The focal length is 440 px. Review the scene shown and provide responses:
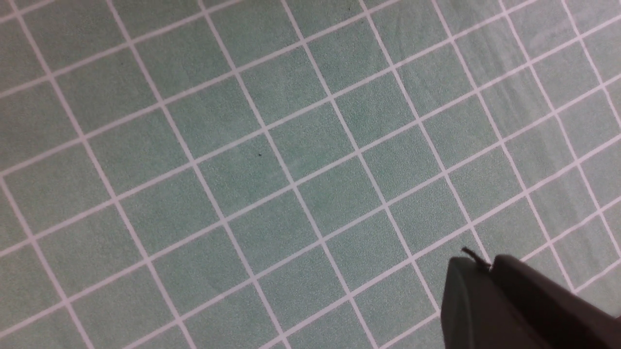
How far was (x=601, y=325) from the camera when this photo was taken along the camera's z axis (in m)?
0.088

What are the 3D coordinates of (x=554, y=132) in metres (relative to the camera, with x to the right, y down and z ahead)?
(0.175, -0.035, 0.318)

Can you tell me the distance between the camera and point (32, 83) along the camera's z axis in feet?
0.832

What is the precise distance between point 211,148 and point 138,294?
0.097 metres

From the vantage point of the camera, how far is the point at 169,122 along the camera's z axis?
0.267 m

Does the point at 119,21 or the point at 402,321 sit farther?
the point at 402,321

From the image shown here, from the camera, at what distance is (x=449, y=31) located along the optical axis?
12.10 inches

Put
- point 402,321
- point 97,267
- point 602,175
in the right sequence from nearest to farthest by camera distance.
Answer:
point 97,267
point 402,321
point 602,175

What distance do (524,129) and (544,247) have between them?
8.5 centimetres

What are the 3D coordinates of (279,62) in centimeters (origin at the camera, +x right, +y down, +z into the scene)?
(-2.2, -7.6, 28.3)

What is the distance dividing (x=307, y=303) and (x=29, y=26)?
9.19 inches

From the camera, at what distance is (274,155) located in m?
0.278

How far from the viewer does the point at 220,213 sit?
0.884 feet

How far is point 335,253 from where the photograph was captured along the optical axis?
282 millimetres

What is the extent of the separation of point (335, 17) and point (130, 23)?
5.07 inches

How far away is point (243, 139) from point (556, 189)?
0.225m

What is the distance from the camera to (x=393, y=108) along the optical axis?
0.296m

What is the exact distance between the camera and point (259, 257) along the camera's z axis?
0.272m

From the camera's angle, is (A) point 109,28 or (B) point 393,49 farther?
(B) point 393,49

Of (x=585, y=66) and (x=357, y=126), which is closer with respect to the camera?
(x=357, y=126)

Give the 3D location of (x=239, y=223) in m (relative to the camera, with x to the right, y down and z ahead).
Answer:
(-0.045, 0.027, 0.271)

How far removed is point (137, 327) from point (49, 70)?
0.520 ft

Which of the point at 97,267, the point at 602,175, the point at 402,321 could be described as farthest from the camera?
the point at 602,175
